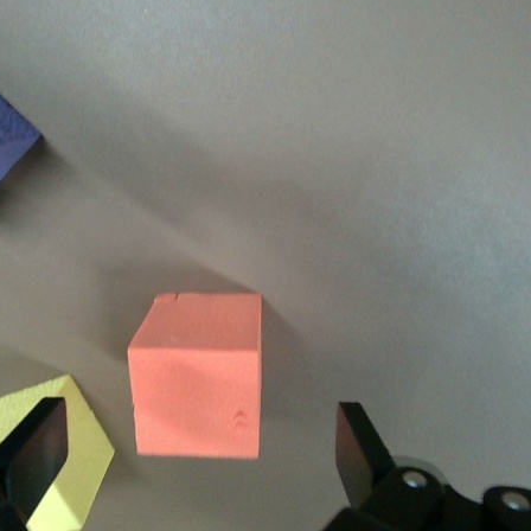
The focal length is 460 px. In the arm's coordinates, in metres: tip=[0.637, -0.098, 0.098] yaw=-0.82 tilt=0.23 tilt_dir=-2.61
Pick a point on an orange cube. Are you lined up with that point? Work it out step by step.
Orange cube: pixel (196, 373)
Spot straight below the gripper: (212, 360)
Gap right in the picture: about -0.008 m
Gap up in the picture: about -0.007 m
Picture right, in the arm's axes = (cos(yaw), sin(yaw)) = (cos(-0.82), sin(-0.82)) = (0.682, -0.731)
Picture up, in the arm's axes = (-sin(yaw), cos(yaw)) = (0.731, 0.682)
Move = gap right * picture right + gap up * picture up = -0.008 * (0.682, -0.731) + (-0.007) * (0.731, 0.682) = (-0.011, 0.001) m
Goal = tip + move = (0.637, -0.098) + (-0.011, 0.001) = (0.626, -0.097) m
Length of the move = sqrt((-0.011)^2 + 0.001^2) = 0.011 m
Lined up (within 0.02 m)? 0.011 < 0.02, so yes
